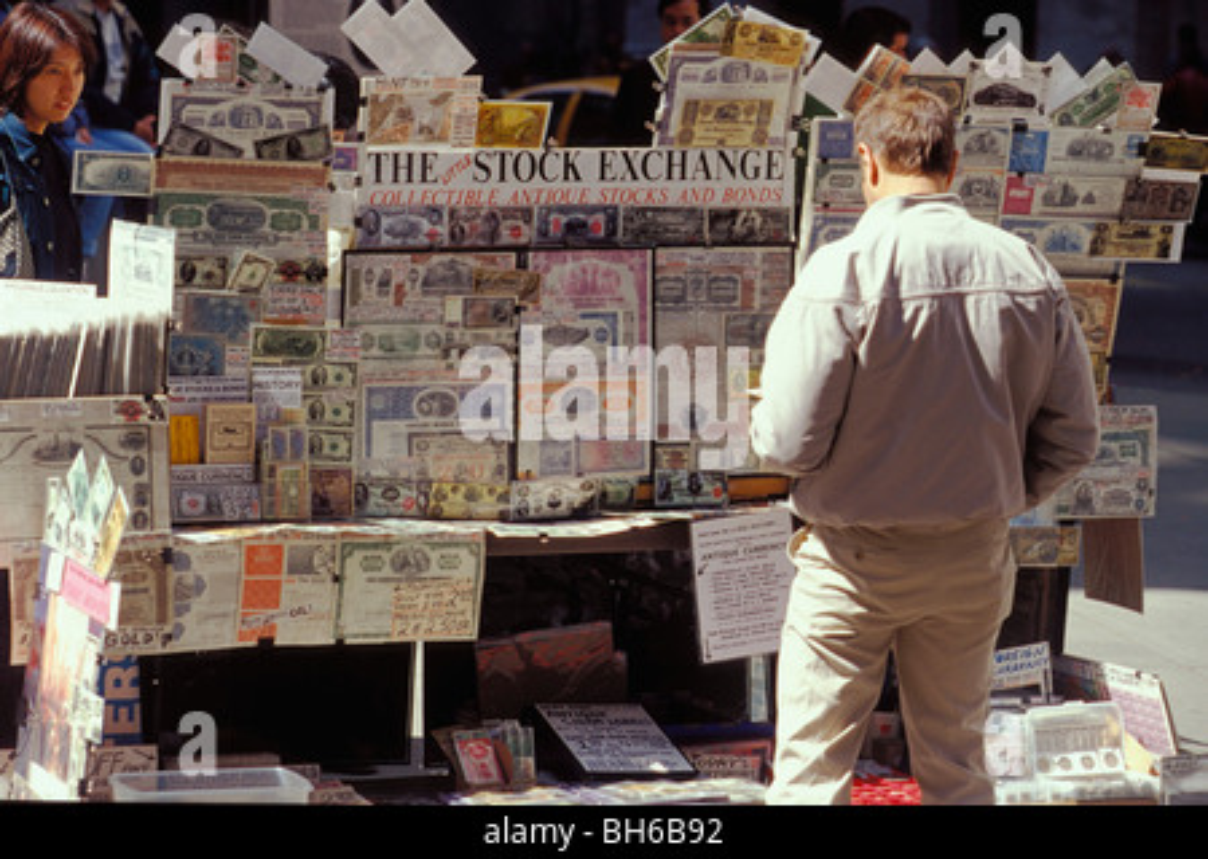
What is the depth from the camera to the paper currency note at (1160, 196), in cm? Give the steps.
Opposite edges: (1123, 197), (1197, 201)
Actual span parallel to the image plane ≈ 17.1 cm
Span in the image = √((1197 - 1123)² + (201 - 197)²) = 74 px
Focal length ≈ 3860 px
Distance = focal length × actual span / span in the image = 3860 × 17.1 / 74 = 892.0 cm
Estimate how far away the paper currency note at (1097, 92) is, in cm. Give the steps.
Opposite edges: (1125, 62), (1065, 127)
Actual span parallel to the image plane ≈ 20.1 cm
Span in the image = √((1125 - 1065)² + (127 - 62)²) = 88 px
Distance = focal length × actual span / span in the image = 3860 × 20.1 / 88 = 881.7 cm
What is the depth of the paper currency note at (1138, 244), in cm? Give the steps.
Opposite edges: (1091, 241), (1184, 243)
Actual span parallel to the image plane ≈ 21.5 cm
Span in the image = √((1184 - 1091)² + (243 - 241)²) = 93 px
Distance = focal length × actual span / span in the image = 3860 × 21.5 / 93 = 892.4 cm
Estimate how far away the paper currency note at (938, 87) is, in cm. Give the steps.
Opposite edges: (906, 74), (965, 109)
Actual span parallel to the image plane ≈ 15.2 cm
Span in the image = √((965 - 906)² + (109 - 74)²) = 69 px
Distance = focal length × actual span / span in the image = 3860 × 15.2 / 69 = 850.3 cm
